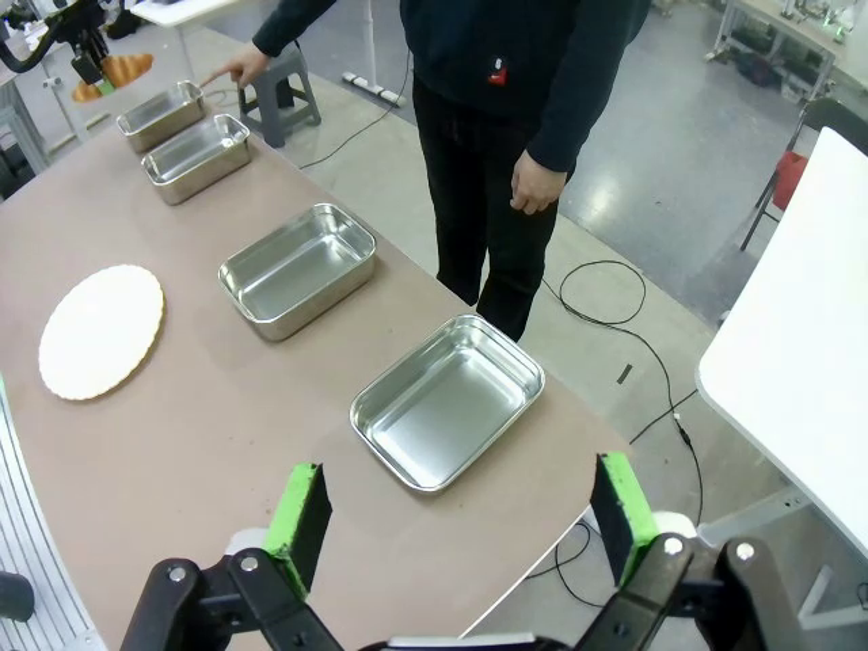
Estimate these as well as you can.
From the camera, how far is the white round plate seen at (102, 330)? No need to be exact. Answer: 58 cm
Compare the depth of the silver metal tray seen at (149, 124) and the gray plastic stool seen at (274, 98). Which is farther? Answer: the gray plastic stool
